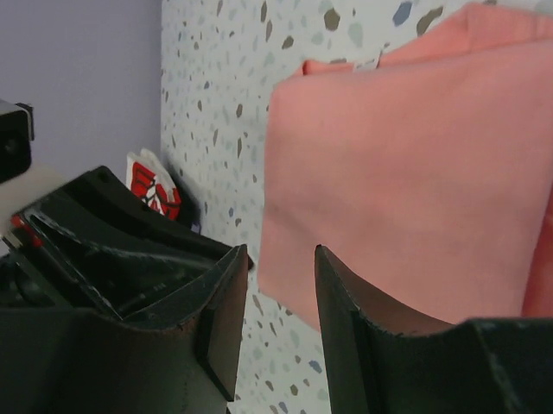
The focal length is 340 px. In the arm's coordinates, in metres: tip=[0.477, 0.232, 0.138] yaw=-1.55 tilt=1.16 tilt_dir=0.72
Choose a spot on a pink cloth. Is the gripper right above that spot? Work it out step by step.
Pink cloth: pixel (409, 166)
Going straight down, the gripper lands at: (420, 232)
Gap right in the picture ≈ -0.009 m
Gap up in the picture ≈ 0.040 m
Picture right, in the arm's axes = (cos(yaw), sin(yaw)) = (cos(-1.55), sin(-1.55)) = (0.021, -1.000)
Picture up, in the arm's axes = (-sin(yaw), cos(yaw)) = (1.000, 0.021)
Move = gap right * picture right + gap up * picture up = -0.009 * (0.021, -1.000) + 0.040 * (1.000, 0.021) = (0.040, 0.010) m
Target = tip + move = (0.477, 0.232) + (0.040, 0.010) = (0.517, 0.242) m
Length of the move = sqrt(0.040^2 + 0.010^2) = 0.041 m
Lined up (within 0.02 m)? 0.041 >= 0.02, so no
